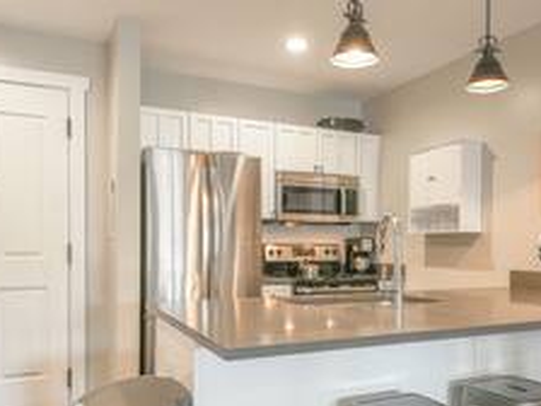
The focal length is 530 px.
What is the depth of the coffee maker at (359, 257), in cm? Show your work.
Edge pixels: (359, 236), (359, 274)
Real span ≈ 32.9 cm
Span in the image = 274 - 236 = 38 px
Depth = focal length · real span / span in the image = 530 · 32.9 / 38 = 458.9 cm
